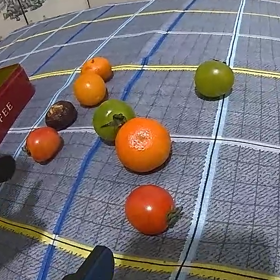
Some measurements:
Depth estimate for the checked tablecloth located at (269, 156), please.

In this image, the depth of the checked tablecloth located at (269, 156) is roughly 172 mm.

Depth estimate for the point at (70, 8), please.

In this image, the depth of the point at (70, 8) is roughly 1216 mm.

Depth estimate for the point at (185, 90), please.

In this image, the depth of the point at (185, 90) is roughly 252 mm.

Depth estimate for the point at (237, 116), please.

In this image, the depth of the point at (237, 116) is roughly 210 mm.

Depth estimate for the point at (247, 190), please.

In this image, the depth of the point at (247, 190) is roughly 159 mm.

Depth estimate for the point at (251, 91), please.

In this image, the depth of the point at (251, 91) is roughly 229 mm.

